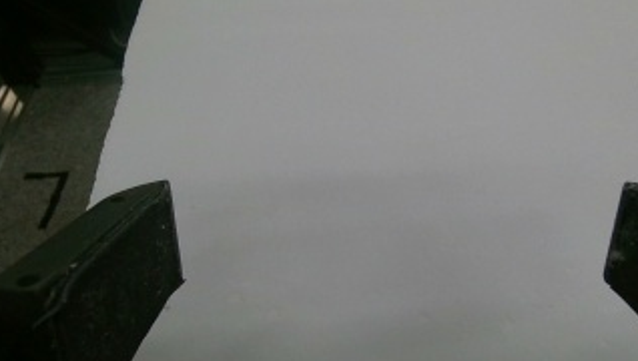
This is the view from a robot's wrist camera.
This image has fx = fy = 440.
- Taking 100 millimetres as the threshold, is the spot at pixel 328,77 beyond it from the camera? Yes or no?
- yes
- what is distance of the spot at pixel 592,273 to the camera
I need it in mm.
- 155 millimetres
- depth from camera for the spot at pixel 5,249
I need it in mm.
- 800 millimetres
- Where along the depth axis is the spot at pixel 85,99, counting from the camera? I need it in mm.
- 1115 millimetres
